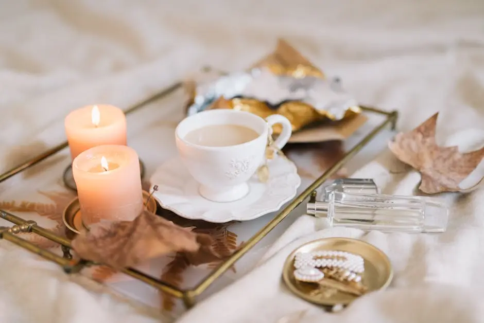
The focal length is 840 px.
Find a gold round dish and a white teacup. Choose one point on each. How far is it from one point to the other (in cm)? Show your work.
Gold round dish: pixel (369, 275), depth ≈ 72.9 cm
White teacup: pixel (229, 158), depth ≈ 77.9 cm
Offset across the image ≈ 16.0 cm
Depth offset = 77.9 − 72.9 = 5.0 cm
Distance = √(offset across the image² + depth offset²) = √(16.0² + 5.0²) = 16.8 cm
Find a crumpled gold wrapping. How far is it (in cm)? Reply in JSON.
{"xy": [289, 107], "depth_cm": 95.3}
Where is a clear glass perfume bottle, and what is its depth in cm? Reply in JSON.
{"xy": [382, 212], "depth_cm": 78.9}
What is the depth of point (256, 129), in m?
0.825
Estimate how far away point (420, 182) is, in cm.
85.6
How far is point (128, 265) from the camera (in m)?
0.703
